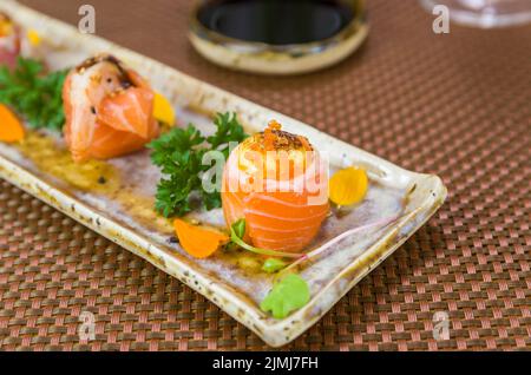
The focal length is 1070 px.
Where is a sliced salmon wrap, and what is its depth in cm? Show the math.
Position in the image: (276, 190)
Edge pixels: (264, 131), (289, 251)
Span in the image = √((289 − 264)² + (251 − 131)²) = 123 px
Real span ≈ 4.6 cm
Distance from the camera = focal length × real span / span in the image = 1070 × 4.6 / 123 = 40.0 cm
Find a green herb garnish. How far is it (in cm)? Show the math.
Position in the image: (190, 164)
Edge pixels: (158, 211), (224, 113)
Span in the image = √((224 − 158)² + (211 − 113)²) = 118 px
Real span ≈ 4.8 cm
Distance from the camera = focal length × real span / span in the image = 1070 × 4.8 / 118 = 43.5 cm
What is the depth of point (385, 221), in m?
0.41
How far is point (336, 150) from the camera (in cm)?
44.0
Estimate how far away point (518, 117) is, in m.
0.50
